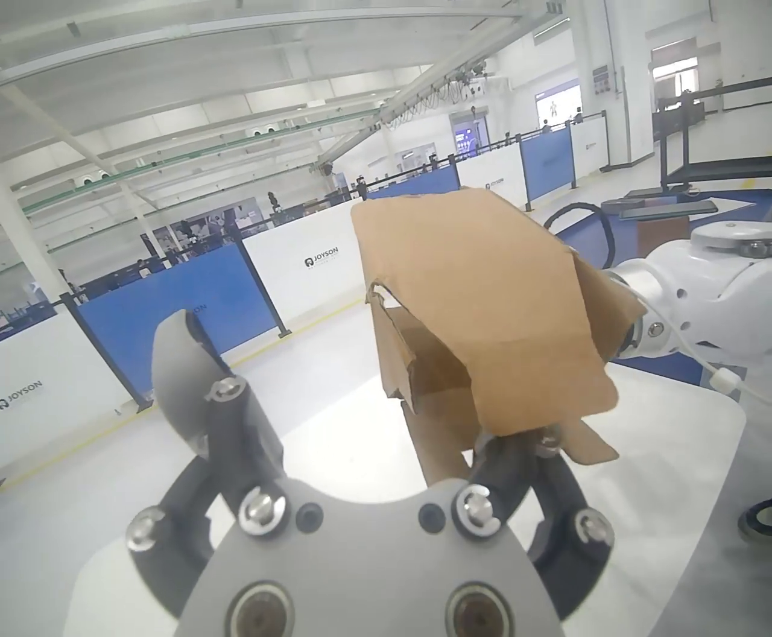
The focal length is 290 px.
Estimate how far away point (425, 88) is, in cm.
545.1
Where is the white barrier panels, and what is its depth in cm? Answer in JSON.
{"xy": [288, 291], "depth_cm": 323.2}
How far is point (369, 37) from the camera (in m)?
4.53
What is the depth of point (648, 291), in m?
0.20
